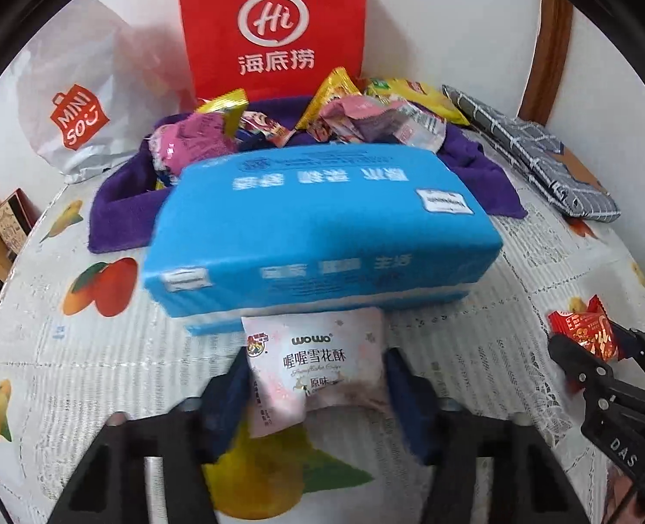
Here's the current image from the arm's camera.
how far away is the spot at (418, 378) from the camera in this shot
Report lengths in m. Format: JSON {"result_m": 0.089}
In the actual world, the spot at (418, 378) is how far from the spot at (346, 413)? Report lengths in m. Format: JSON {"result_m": 0.038}
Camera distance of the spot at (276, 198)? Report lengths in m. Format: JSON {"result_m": 0.104}
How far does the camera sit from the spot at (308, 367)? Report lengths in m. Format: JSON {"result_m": 0.099}
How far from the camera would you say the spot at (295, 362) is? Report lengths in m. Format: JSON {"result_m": 0.100}
